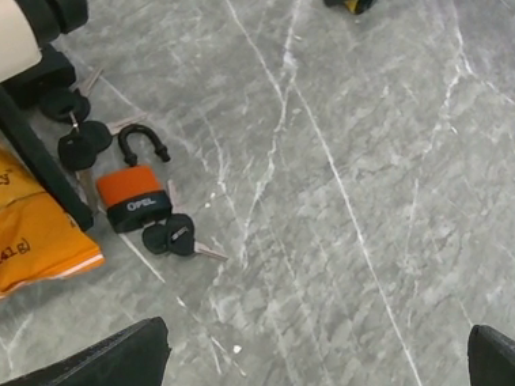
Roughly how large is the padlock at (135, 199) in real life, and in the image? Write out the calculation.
True size ≈ 4.5 cm
Opposite edges: (125, 170), (145, 226)
Apparent size = √((145 - 125)² + (226 - 170)²) = 59 px
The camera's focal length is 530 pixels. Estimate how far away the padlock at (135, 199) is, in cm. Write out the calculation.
Depth = focal length × true size / apparent size = 530 × 4.5 / 59 = 40.4 cm
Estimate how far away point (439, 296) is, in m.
0.500
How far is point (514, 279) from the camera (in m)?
0.539
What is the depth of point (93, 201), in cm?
40.6
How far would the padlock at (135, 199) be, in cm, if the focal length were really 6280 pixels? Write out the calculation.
Depth = focal length × true size / apparent size = 6280 × 4.5 / 59 = 479.0 cm
